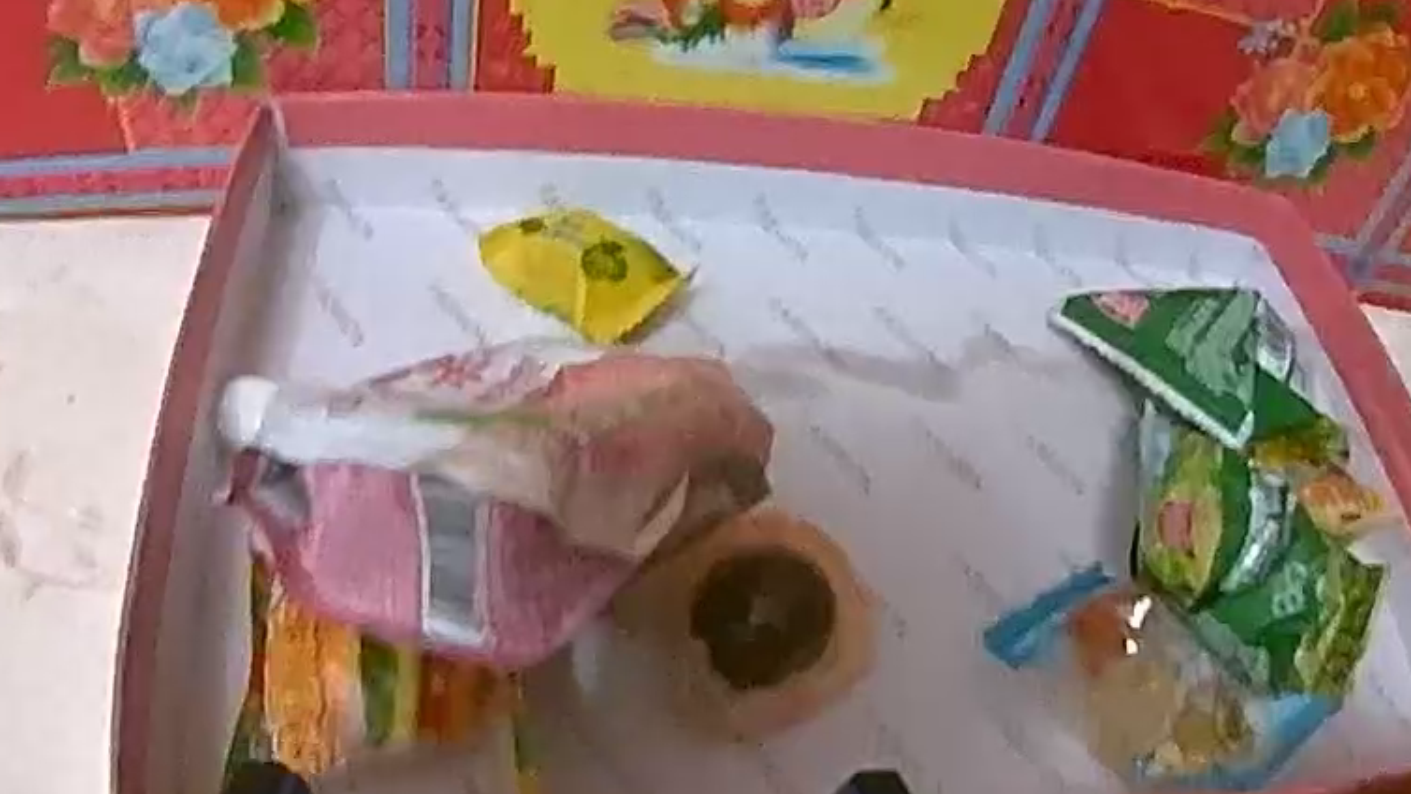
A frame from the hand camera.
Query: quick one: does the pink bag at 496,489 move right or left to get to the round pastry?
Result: Right.
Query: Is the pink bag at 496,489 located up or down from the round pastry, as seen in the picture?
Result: Up.
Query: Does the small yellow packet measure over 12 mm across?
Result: Yes.
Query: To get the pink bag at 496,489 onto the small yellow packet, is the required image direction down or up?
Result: Up.
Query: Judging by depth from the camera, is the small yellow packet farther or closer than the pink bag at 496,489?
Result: Farther.
